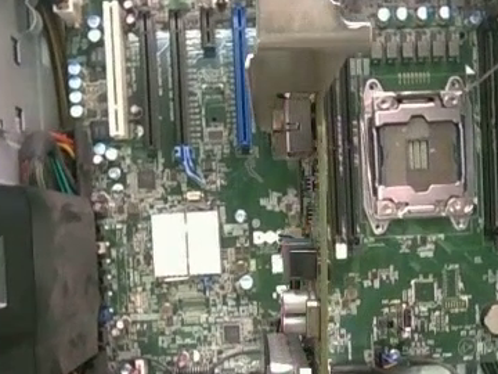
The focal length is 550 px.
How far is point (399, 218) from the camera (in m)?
0.367
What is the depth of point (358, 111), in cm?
36.4
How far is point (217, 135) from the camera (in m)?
0.363
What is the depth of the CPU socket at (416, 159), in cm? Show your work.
Real span ~ 8.3 cm
Endpoints: (413, 92), (419, 217)
Apparent span = sqrt((419 - 413)**2 + (217 - 92)**2) = 125 px
Distance = focal length * real span / apparent span = 550 * 8.3 / 125 = 36.5 cm
